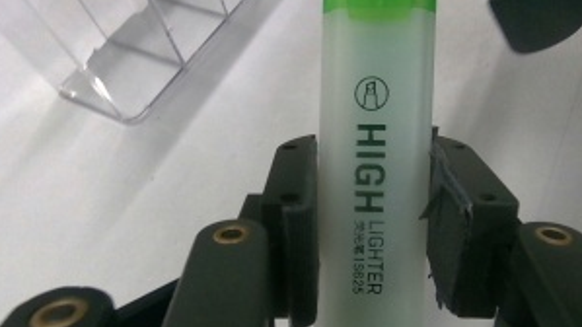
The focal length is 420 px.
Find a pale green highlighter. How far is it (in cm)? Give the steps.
Location: (378, 10)
Edge pixels: (320, 176), (427, 179)
Size in the image = √((427 - 320)² + (179 - 176)²) = 107 px
True size ≈ 2.1 cm
Distance = focal length · true size / size in the image = 420 · 2.1 / 107 = 8.2 cm
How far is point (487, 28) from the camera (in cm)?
21.9
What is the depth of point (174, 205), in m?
0.186
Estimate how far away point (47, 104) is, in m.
0.223
